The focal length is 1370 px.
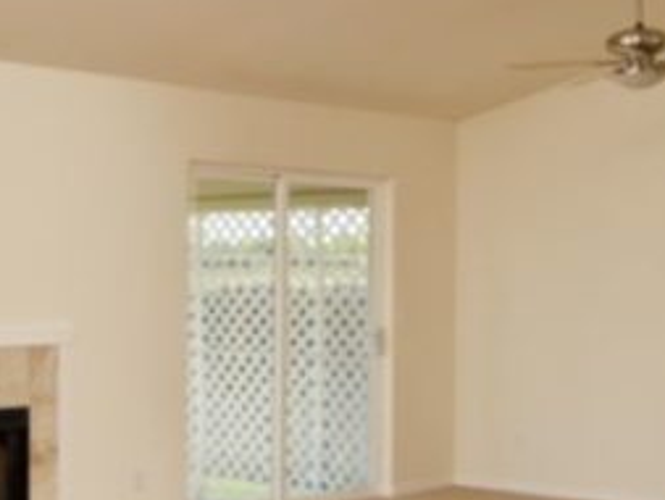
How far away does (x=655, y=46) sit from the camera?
5309 mm

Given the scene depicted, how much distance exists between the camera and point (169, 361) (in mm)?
6487

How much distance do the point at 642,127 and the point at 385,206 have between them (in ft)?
4.77

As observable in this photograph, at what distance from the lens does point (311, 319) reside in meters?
7.34

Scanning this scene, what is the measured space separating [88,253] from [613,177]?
300 cm

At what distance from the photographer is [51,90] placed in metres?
5.97

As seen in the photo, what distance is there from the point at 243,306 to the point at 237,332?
0.45ft

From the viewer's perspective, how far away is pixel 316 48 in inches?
247

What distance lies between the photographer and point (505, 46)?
675cm

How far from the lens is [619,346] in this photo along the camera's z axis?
24.6 feet

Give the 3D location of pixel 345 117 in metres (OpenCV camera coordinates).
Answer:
(0.07, -0.72, 7.41)

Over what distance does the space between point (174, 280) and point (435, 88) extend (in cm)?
181

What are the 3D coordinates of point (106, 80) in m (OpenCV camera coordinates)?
(-1.03, -0.77, 6.21)

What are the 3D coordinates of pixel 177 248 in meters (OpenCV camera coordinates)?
(-0.75, -0.01, 6.53)

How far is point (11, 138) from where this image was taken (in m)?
5.81

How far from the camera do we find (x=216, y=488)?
22.8ft

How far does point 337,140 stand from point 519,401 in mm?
1874

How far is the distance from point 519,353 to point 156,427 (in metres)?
2.43

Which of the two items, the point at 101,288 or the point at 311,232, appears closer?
the point at 101,288

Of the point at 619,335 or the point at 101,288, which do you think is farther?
the point at 619,335
